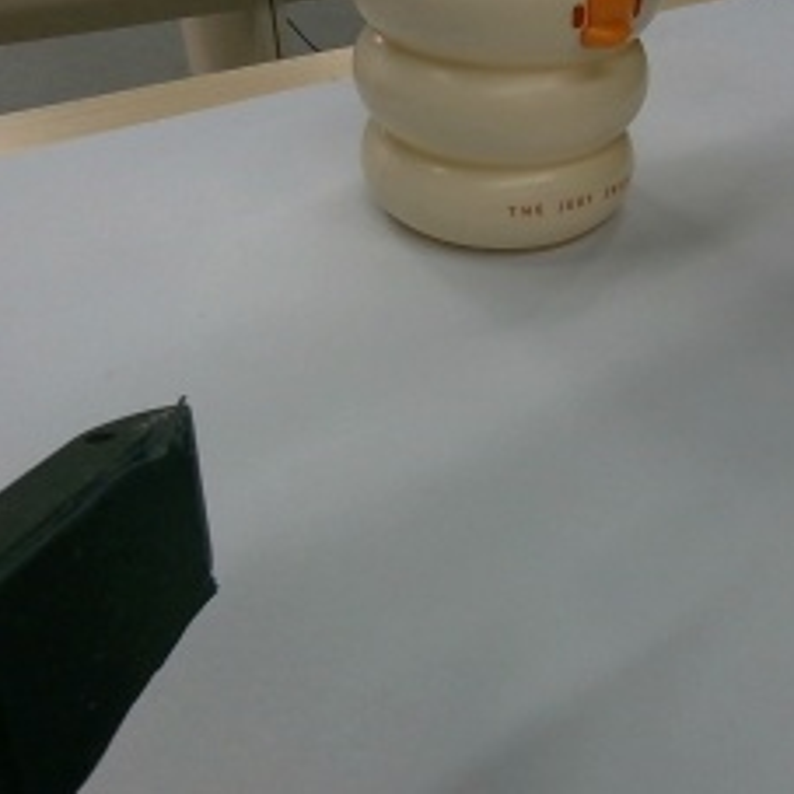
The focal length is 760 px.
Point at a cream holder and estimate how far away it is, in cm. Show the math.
Position in the image: (501, 113)
Opposite edges: (365, 103), (641, 103)
Apparent size = 641 − 365 = 276 px
Actual size ≈ 9.3 cm
Depth = focal length × actual size ÷ apparent size = 760 × 9.3 ÷ 276 = 25.6 cm
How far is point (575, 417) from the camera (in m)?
0.217
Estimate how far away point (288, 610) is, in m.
0.167
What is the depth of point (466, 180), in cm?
25.3
